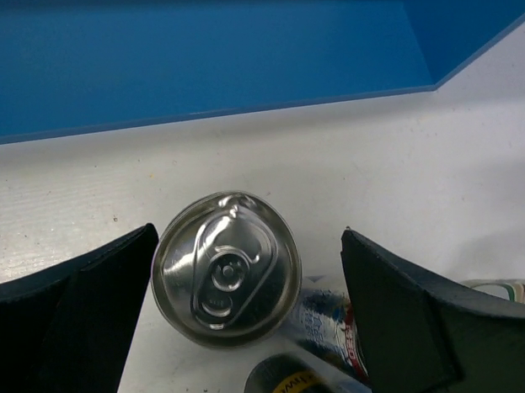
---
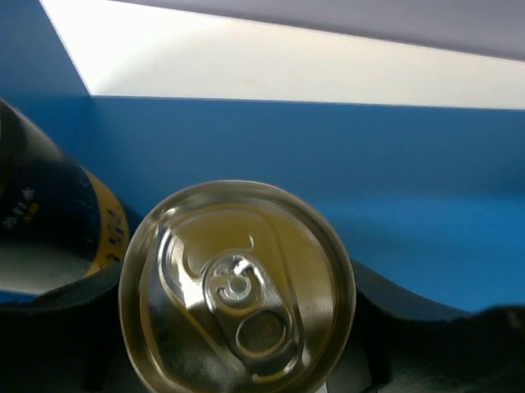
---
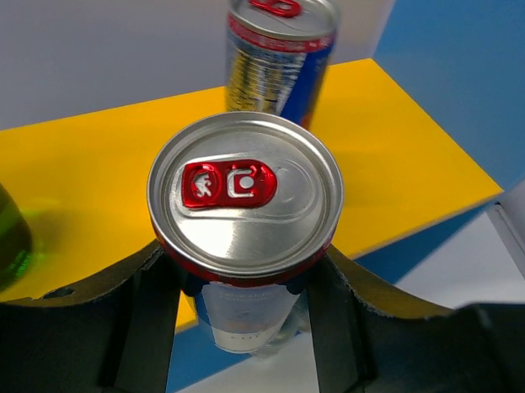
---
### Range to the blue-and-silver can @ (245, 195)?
4.1 in or so.

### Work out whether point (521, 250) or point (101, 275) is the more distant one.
Point (521, 250), I'd say.

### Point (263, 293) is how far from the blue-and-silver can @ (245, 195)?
I get 1.3 in.

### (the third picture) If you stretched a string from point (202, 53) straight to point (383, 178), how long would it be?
It comes to 8.9 in.

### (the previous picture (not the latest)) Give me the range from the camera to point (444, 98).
12.7 in, roughly.

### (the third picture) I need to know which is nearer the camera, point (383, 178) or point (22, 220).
Going with point (22, 220).

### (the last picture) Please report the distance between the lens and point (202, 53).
13.7 in, roughly.

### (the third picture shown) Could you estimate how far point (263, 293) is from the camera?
Point (263, 293) sits about 4.2 in away.

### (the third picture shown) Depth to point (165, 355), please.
Roughly 4.4 in.

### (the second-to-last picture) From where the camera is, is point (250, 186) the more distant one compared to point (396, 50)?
No.

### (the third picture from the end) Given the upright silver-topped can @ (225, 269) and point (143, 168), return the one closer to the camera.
I'd say the upright silver-topped can @ (225, 269).

